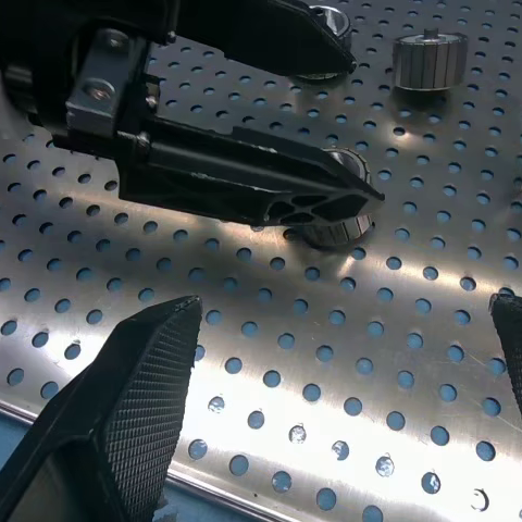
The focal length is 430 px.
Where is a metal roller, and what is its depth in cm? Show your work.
Position in the image: (429, 59)
Opposite edges: (394, 57), (465, 61)
Apparent size = sqrt((465 - 394)**2 + (61 - 57)**2) = 71 px
Actual size ~ 3.7 cm
Depth = focal length * actual size / apparent size = 430 * 3.7 / 71 = 22.4 cm
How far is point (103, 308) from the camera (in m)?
0.18
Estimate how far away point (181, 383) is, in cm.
8.9
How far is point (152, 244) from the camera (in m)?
0.20
